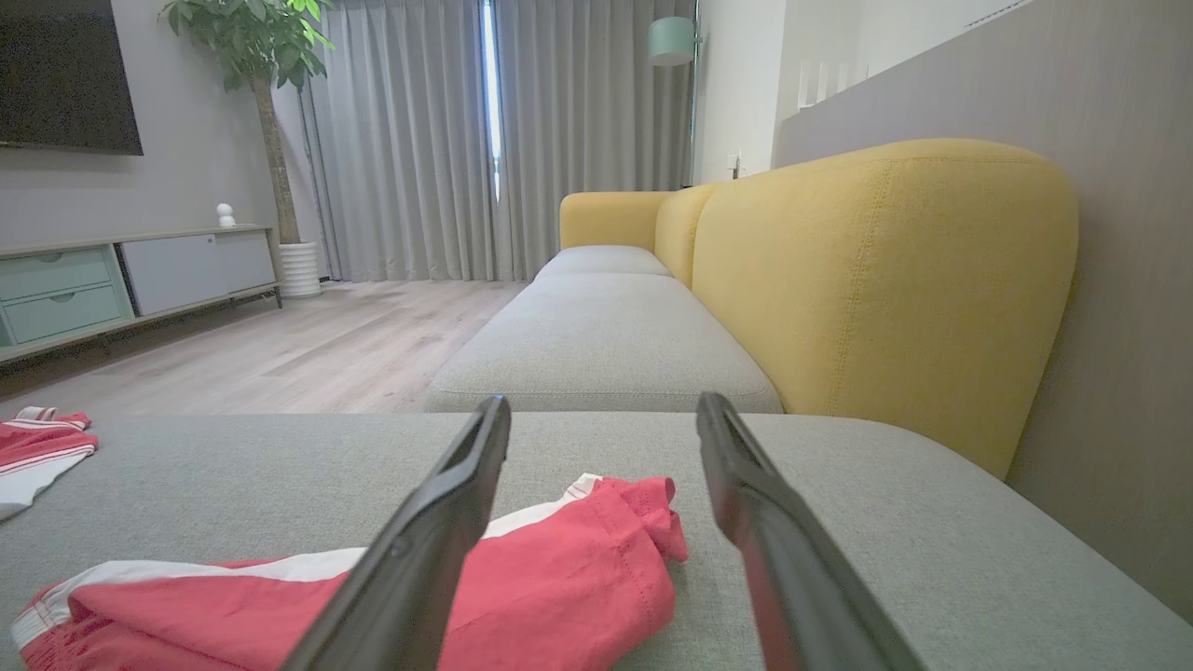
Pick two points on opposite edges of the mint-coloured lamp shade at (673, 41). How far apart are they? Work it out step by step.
Physical size ≈ 29.6 cm
Edges: (648, 41), (696, 41)
Size in the image = 696 − 648 = 48 px
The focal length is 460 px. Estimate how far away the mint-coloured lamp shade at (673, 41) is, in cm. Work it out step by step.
Distance = focal length × physical size ÷ size in the image = 460 × 29.6 ÷ 48 = 283.7 cm
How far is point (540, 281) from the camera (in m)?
1.50
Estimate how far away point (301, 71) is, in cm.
266.6
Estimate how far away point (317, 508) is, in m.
0.33
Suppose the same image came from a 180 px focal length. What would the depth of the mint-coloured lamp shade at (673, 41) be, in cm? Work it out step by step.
Distance = focal length × physical size ÷ size in the image = 180 × 29.6 ÷ 48 = 111.0 cm
